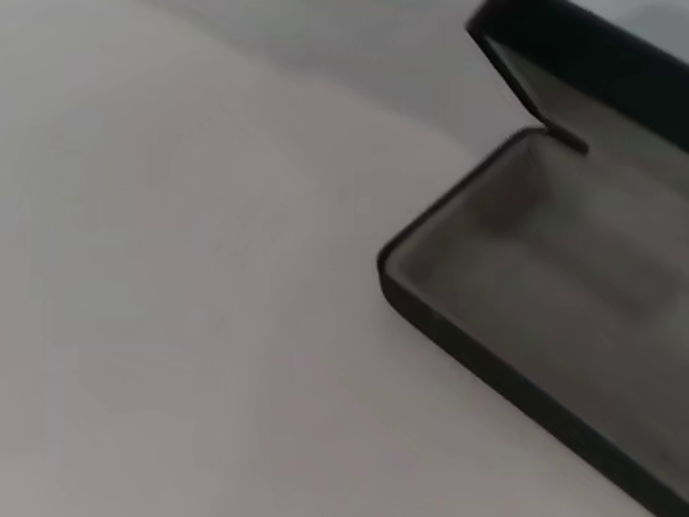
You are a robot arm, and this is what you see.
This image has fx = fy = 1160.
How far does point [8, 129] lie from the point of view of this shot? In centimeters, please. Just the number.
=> 32
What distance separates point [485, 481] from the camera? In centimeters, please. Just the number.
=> 25
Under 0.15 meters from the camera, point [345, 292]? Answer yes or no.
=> no
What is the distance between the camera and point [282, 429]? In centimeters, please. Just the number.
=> 26
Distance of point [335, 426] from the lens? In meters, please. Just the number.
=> 0.26
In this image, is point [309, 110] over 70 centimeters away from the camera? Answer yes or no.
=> no
